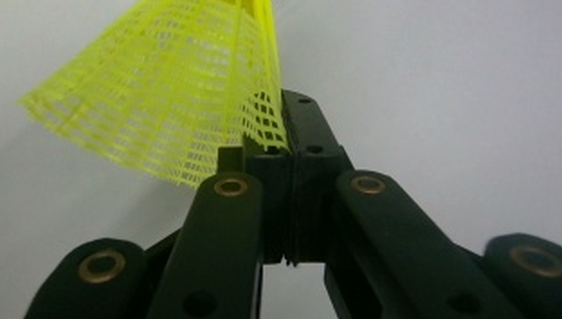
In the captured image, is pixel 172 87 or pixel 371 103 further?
pixel 371 103

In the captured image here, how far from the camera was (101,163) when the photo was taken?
0.487 feet

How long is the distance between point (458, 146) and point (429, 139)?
13 millimetres

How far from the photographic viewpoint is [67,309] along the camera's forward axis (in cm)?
5.1

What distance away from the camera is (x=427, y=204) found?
0.167 metres

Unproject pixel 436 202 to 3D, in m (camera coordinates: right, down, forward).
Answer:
(0.064, 0.018, 0.168)

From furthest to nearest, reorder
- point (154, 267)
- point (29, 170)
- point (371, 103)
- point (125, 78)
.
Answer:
point (371, 103), point (29, 170), point (125, 78), point (154, 267)

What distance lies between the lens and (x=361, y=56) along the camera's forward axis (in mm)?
170

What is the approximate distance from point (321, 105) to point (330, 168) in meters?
0.082

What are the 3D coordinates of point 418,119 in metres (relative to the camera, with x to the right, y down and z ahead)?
(0.058, -0.017, 0.171)

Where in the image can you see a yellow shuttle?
(182,76)

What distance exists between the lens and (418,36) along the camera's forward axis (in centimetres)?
17.5

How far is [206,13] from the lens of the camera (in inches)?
3.37

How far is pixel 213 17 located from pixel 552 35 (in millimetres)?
172

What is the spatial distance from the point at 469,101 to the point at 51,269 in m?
0.183

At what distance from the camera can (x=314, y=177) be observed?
86mm

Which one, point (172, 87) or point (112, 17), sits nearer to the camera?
point (172, 87)

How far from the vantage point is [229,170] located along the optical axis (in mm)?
92
